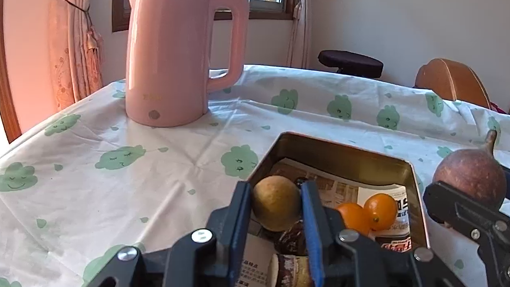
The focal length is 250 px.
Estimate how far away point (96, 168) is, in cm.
23.3
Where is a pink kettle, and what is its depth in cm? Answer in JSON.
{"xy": [173, 11], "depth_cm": 28.8}
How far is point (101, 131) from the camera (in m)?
0.29
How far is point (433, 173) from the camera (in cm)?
29.6
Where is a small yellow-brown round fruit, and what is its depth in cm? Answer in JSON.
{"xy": [277, 197], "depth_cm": 11.1}
